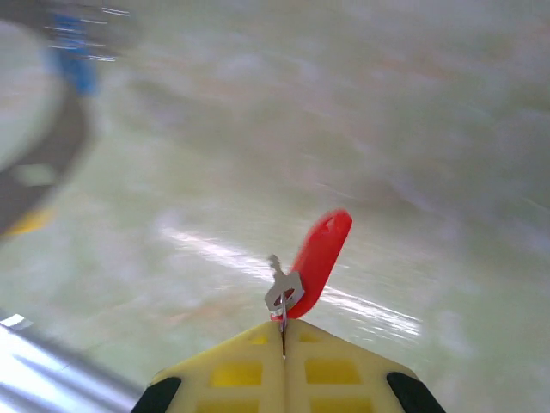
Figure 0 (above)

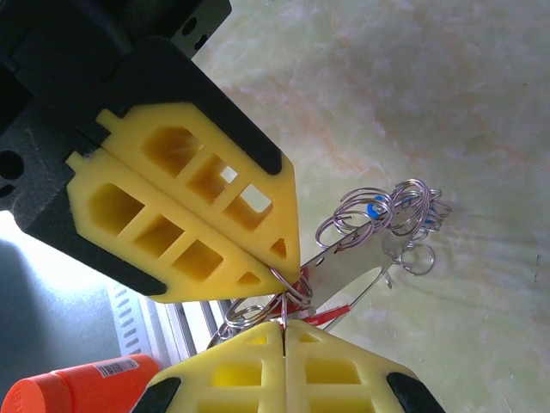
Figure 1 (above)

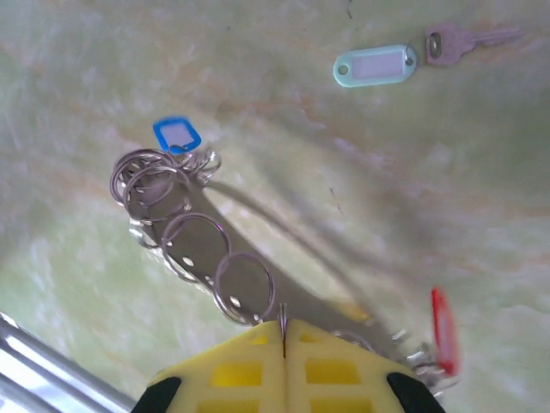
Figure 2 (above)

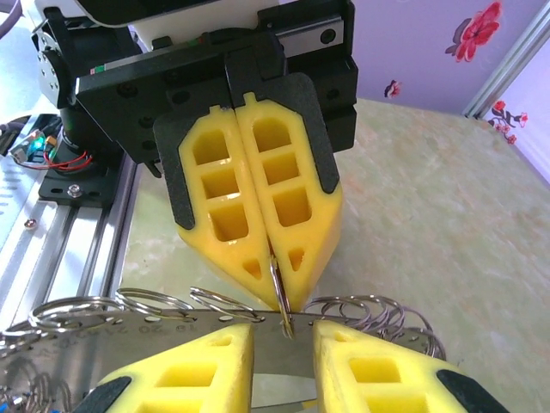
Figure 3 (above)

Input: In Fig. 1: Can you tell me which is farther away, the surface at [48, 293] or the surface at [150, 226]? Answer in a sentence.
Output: The surface at [48, 293] is the farther one.
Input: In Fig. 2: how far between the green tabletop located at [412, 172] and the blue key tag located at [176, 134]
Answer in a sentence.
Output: My estimate is 6.4 inches.
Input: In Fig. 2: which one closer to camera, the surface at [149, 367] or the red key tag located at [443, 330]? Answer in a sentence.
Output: The red key tag located at [443, 330] is closer.
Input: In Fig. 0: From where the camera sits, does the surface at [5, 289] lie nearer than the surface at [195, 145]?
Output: no
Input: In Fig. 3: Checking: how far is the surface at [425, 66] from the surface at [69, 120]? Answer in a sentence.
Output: It comes to 27.6 inches.
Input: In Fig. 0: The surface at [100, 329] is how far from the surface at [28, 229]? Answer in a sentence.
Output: I'd say 3.2 inches.
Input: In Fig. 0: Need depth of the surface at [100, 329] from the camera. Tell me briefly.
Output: Approximately 8.5 inches.
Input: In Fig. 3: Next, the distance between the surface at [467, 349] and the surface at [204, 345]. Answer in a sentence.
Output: They're about 14.5 inches apart.
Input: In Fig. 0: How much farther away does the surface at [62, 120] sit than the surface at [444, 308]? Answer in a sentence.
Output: The surface at [62, 120] is 1.7 inches farther back.
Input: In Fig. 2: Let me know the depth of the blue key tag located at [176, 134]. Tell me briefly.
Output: Depth: 9.4 inches.
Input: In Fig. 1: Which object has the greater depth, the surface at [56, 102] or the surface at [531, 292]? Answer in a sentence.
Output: The surface at [531, 292] is the more distant one.
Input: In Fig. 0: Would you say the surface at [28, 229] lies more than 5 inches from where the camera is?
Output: yes
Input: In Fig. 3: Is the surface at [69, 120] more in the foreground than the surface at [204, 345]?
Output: no
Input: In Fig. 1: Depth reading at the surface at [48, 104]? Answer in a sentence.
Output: I'd estimate 2.5 inches.
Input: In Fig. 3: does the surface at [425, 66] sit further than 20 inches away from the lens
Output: yes
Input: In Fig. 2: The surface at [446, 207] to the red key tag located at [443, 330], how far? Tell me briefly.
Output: approx 3.2 inches
